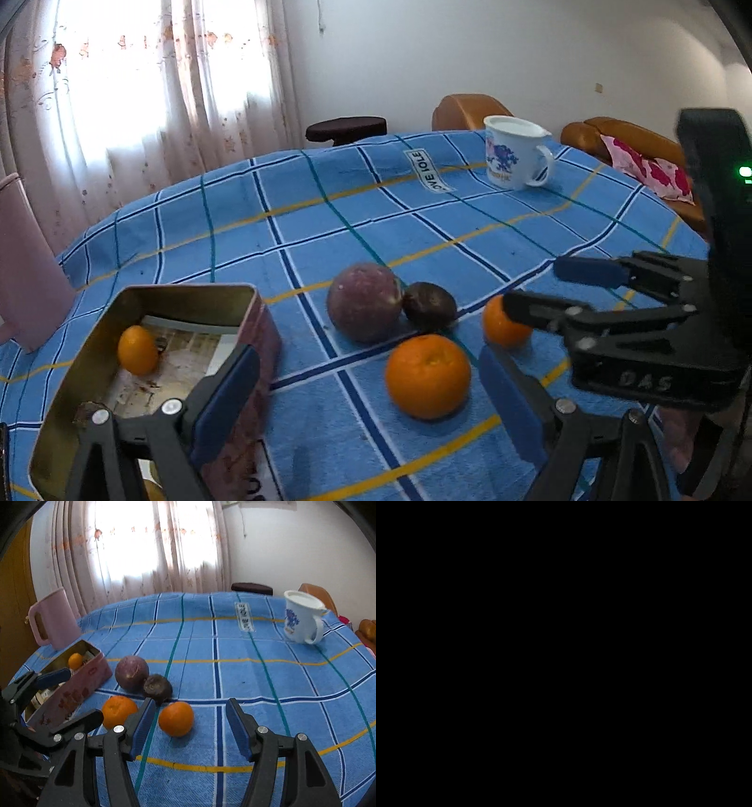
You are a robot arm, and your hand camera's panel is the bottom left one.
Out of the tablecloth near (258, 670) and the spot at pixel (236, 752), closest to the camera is the spot at pixel (236, 752).
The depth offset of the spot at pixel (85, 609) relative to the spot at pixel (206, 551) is -69.6 cm.
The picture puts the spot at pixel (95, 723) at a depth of 9.5 cm.
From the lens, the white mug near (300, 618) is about 21.0 cm away.
